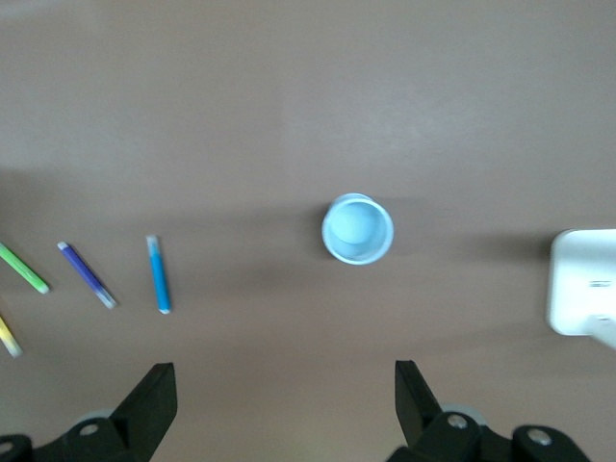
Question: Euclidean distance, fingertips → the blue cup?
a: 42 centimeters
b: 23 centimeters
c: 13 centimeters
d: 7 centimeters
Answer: a: 42 centimeters

